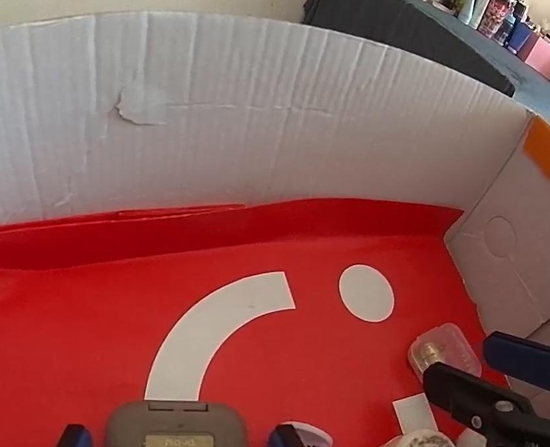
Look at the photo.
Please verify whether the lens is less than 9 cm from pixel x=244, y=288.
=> No.
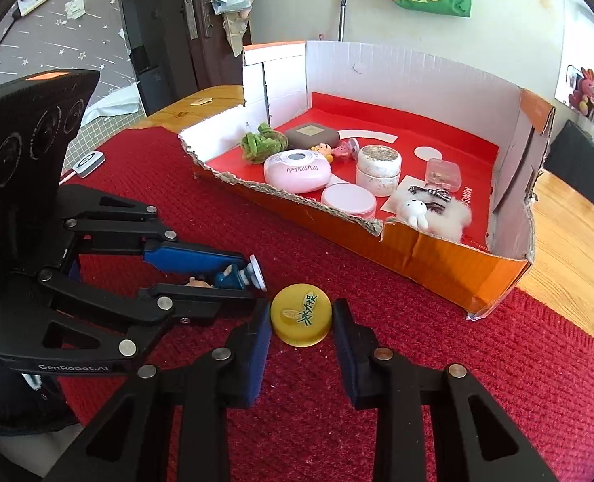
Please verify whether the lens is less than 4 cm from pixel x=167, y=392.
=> No.
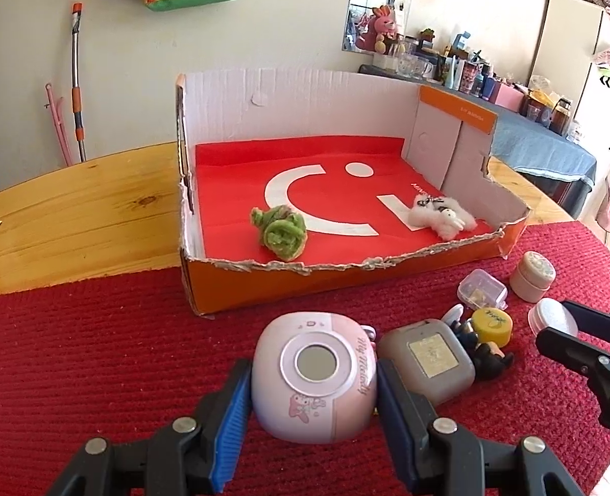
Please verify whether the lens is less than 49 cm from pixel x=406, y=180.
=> Yes.
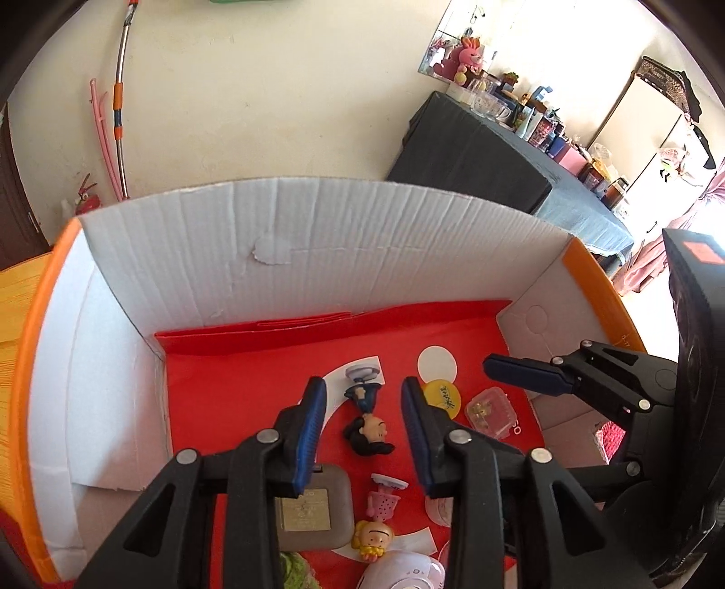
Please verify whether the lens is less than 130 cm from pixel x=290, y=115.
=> Yes.
